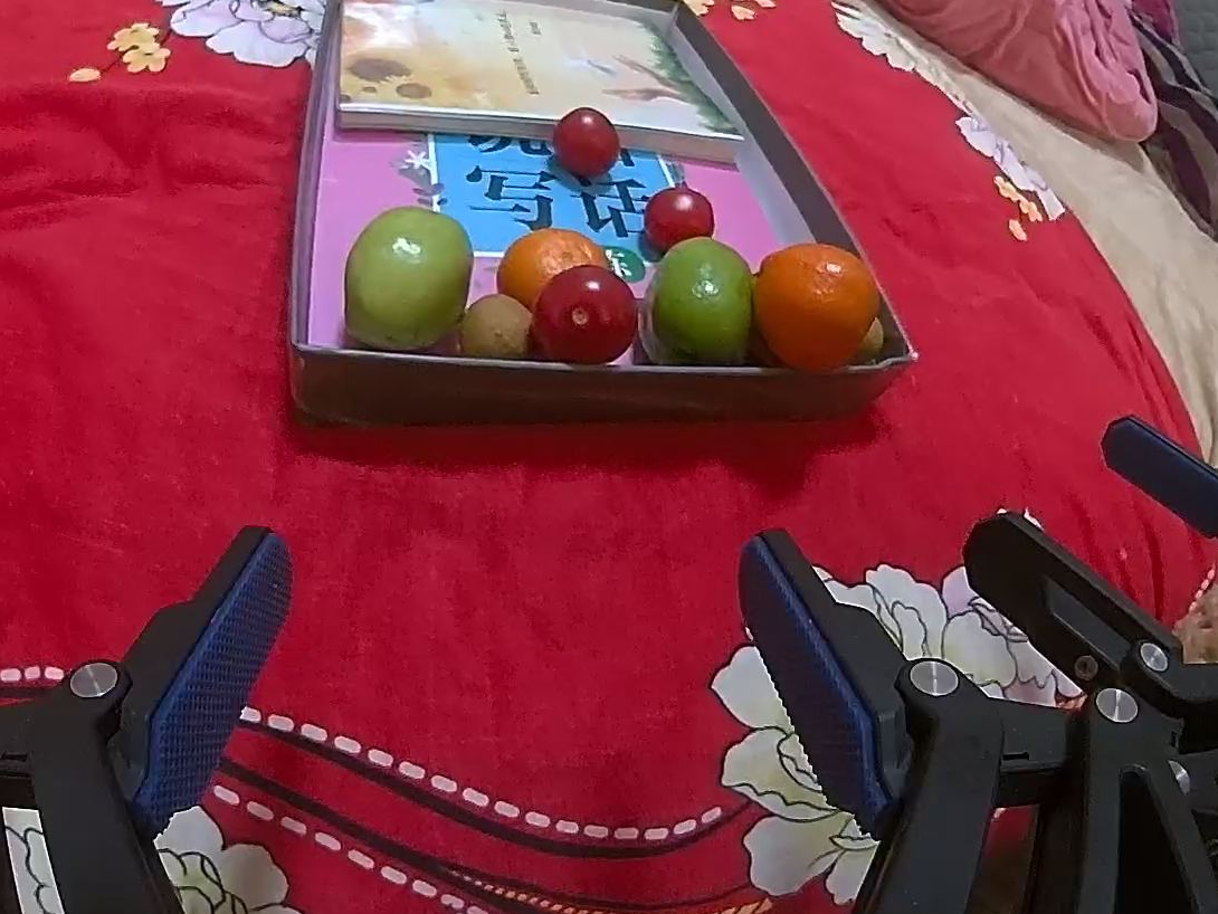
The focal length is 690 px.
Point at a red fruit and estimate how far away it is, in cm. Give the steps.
Location: (587, 313)
Edges: (532, 315), (638, 315)
Span in pixels = 638 - 532 = 106 px
Real span ≈ 3.1 cm
Distance from the camera = focal length × real span / span in pixels = 690 × 3.1 / 106 = 20.2 cm
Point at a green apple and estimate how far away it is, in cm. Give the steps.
Location: (408, 279)
Edges: (344, 278), (470, 278)
Span in pixels = 470 - 344 = 126 px
Real span ≈ 3.8 cm
Distance from the camera = focal length × real span / span in pixels = 690 × 3.8 / 126 = 20.8 cm
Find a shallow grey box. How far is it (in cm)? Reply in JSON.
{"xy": [592, 394], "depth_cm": 20.9}
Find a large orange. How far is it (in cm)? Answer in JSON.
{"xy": [816, 305], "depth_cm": 19.8}
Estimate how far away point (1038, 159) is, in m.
0.504
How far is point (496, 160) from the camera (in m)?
0.294
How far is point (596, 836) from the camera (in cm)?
15.2
